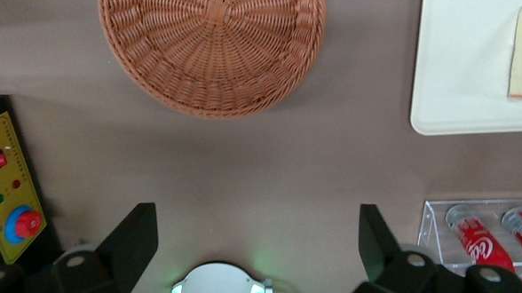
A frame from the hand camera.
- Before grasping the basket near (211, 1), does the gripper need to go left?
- yes
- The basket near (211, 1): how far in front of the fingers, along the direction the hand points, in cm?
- 33.8 centimeters
